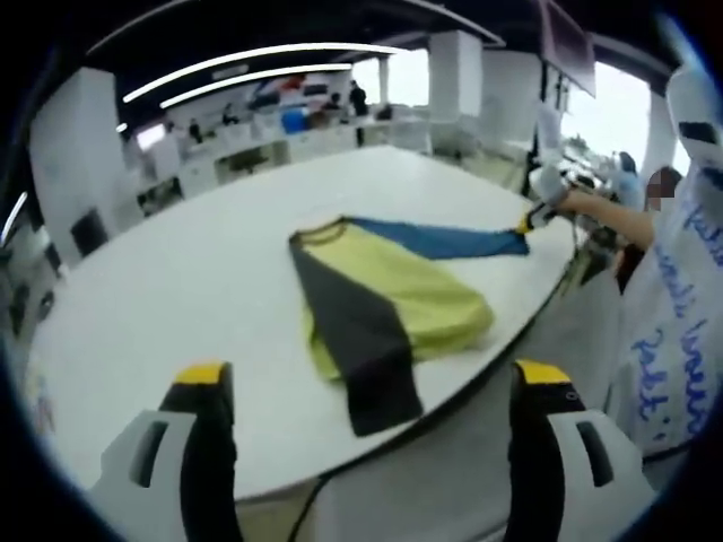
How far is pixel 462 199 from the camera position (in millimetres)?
705

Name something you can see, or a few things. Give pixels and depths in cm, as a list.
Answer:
- single garment (383,298): 37.0 cm

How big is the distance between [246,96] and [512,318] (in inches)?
282.04

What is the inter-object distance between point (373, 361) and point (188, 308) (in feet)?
1.26

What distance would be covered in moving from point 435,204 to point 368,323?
0.47 m

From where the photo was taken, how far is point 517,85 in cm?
297.2

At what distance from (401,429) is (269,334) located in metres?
0.24

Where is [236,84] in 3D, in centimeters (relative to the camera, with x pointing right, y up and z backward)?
(-349.5, 476.7, -422.0)

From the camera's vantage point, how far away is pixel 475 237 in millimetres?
526

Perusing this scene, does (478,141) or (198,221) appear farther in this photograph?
(478,141)

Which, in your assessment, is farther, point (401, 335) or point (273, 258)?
point (273, 258)

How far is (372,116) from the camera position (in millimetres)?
2976

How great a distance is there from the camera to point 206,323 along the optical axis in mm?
353

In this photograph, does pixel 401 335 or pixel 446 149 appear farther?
pixel 446 149

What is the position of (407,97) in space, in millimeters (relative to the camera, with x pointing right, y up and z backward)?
(893, 3982, -4652)

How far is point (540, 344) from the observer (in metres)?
0.30

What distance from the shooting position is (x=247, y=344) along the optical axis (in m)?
0.32

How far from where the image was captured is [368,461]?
0.673 ft
